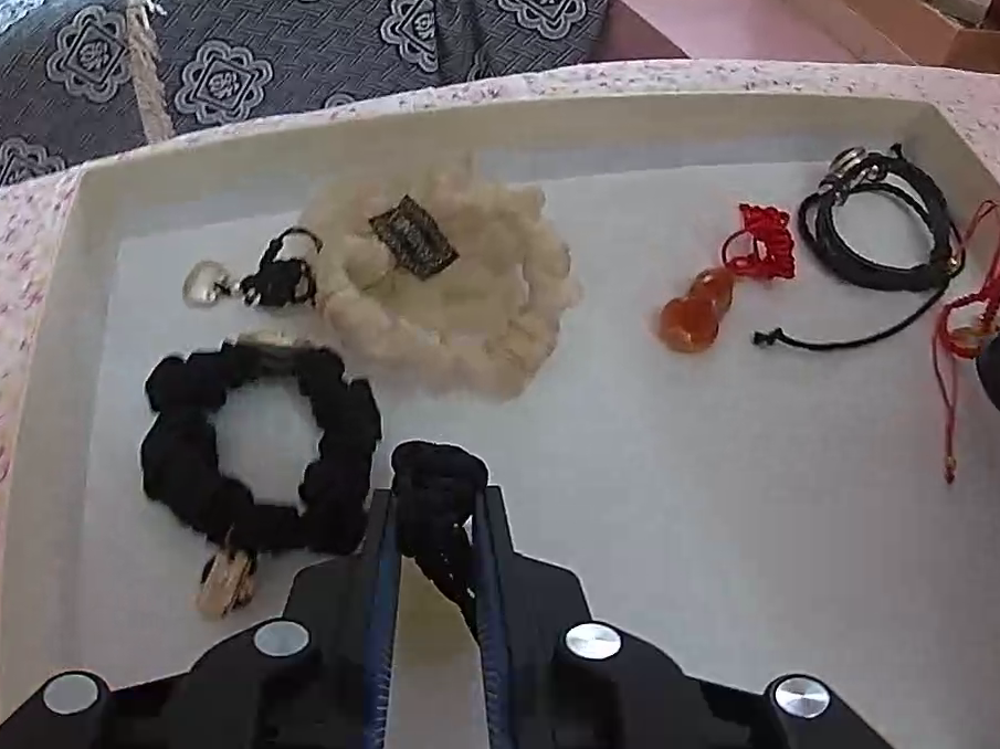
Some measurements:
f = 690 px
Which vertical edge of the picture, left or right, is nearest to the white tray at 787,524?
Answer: right
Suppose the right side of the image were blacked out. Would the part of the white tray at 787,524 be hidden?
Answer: yes
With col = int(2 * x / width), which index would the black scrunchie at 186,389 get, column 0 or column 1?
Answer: column 0
